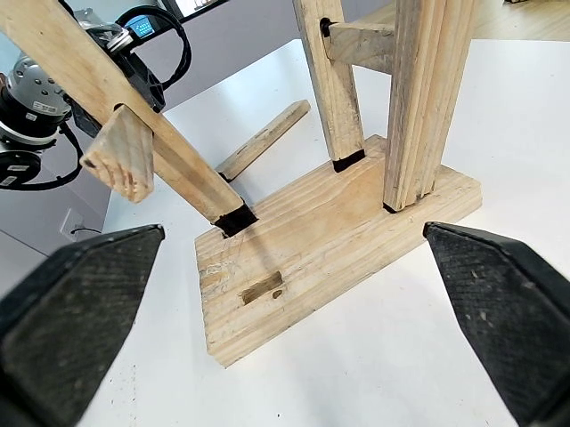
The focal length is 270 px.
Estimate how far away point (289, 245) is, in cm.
23.4
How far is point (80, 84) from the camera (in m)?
0.172
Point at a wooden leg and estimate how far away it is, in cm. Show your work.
Position in the image: (331, 76)
Endpoints: (313, 85), (353, 76)
Size in pixels = sqrt((353 - 313)^2 + (85 - 76)^2) = 41 px
Real size ≈ 3.5 cm
Distance from the camera = focal length * real size / size in pixels = 270 * 3.5 / 41 = 23.0 cm
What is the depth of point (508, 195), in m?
0.210
